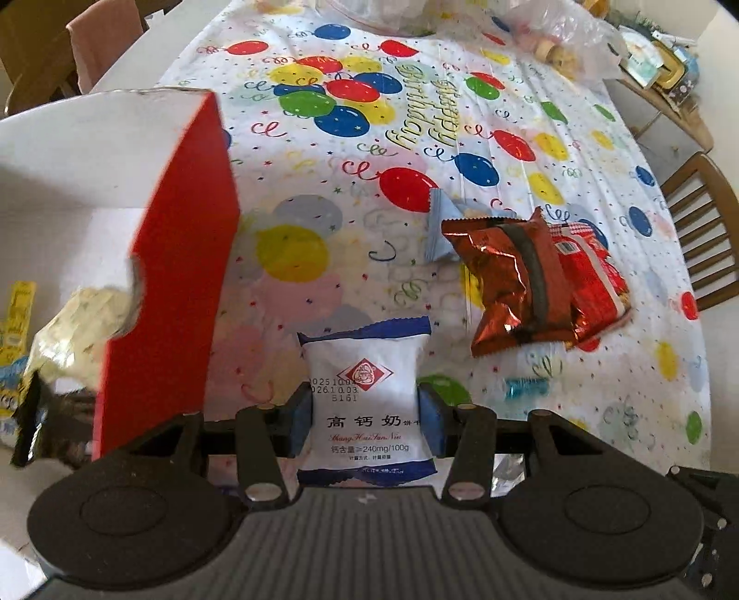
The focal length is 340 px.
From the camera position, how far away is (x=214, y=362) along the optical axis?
0.589ft

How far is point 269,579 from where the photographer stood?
3.9 centimetres

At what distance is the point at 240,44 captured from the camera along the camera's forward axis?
0.931ft

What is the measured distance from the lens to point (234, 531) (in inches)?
1.94

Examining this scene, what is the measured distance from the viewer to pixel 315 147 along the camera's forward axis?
24.3cm

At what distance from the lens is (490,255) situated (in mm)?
185

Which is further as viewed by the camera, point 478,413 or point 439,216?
point 439,216

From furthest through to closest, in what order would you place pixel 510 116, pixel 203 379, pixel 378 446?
pixel 510 116 > pixel 203 379 > pixel 378 446

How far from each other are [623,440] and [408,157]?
0.949 ft

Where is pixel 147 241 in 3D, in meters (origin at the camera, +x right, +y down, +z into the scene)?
(-0.073, -0.022, 0.097)

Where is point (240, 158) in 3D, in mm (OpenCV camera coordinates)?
(-93, -111, 229)

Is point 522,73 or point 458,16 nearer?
point 522,73

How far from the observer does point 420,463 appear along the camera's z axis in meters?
0.12

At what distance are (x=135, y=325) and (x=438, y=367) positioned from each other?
0.531 ft

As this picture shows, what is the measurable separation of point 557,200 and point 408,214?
15.5 centimetres

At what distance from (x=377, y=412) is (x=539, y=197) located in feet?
0.81

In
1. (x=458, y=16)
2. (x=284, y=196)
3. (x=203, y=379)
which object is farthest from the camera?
(x=458, y=16)

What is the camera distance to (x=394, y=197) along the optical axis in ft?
0.78

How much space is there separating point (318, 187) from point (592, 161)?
32.3 cm

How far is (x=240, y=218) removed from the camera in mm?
212

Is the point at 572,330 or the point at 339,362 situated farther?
the point at 572,330

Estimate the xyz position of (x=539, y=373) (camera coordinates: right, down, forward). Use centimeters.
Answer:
(11.8, 4.5, 21.3)

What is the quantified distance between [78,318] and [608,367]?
1.165ft
